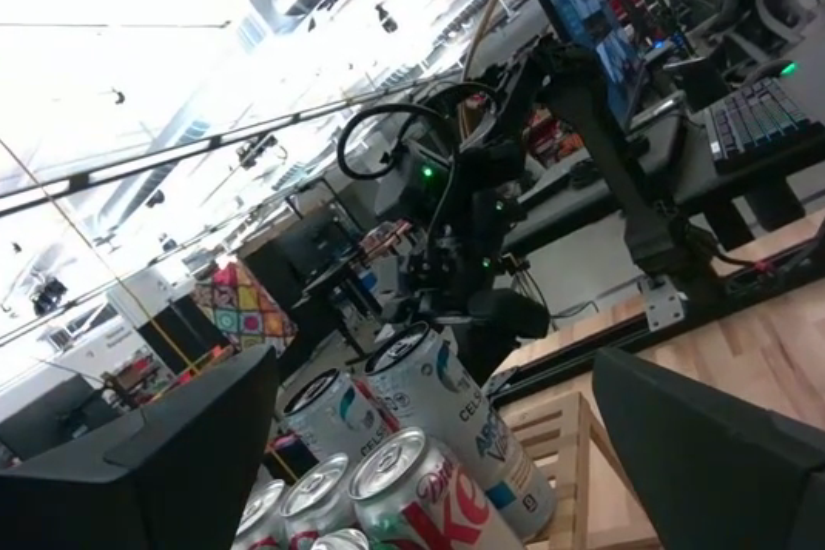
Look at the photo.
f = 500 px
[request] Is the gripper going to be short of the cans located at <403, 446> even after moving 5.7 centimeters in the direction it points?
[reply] Yes.
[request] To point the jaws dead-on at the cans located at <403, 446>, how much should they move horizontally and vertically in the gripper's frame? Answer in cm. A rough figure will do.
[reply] 0 centimeters to the left / 13 centimeters down.
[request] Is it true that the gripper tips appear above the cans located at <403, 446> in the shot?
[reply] Yes.
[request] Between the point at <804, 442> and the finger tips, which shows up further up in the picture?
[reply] The finger tips.
